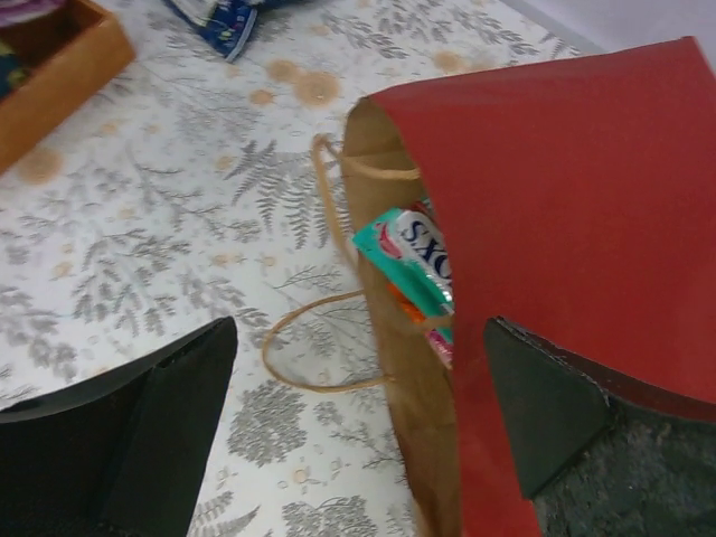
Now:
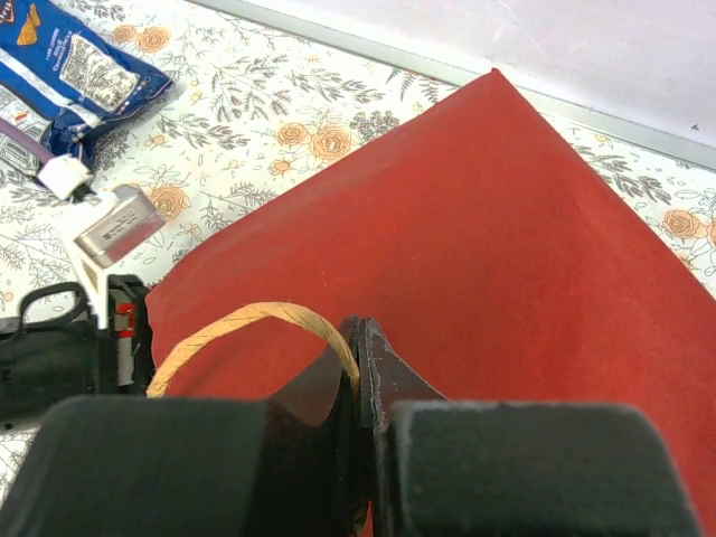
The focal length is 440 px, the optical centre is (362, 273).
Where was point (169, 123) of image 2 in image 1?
[332, 19]
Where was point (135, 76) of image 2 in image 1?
out of view
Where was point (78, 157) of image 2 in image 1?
[247, 20]
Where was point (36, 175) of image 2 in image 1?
[205, 26]
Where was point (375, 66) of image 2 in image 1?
[532, 25]
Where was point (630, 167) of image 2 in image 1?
out of view
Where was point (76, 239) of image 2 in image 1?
moved
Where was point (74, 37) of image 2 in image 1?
out of view
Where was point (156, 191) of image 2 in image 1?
[311, 75]
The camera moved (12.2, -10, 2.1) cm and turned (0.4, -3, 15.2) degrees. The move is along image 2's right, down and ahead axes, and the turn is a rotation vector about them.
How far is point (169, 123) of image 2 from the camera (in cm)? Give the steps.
Same point in image 1: (332, 19)
Lens distortion: small
Corrected for the turn = (332, 19) rotated by (-0.4, 3, -15.2) degrees = (290, 38)
Shift in x = 290 - 169 = 121 px
Pixels from centre = 290 - 362 = -72 px
Depth = (focal length · move right - pixels from centre · move ahead) / shift = (440 · 12.2 - (-72) · 2.1) / 121 = (5368 - (-151.2)) / 121 = 5519.2 / 121 = 45.6 cm
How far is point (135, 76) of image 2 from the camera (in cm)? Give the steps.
Same point in image 1: out of view, so can't triangulate
Estimated depth ≈ 43.3 cm
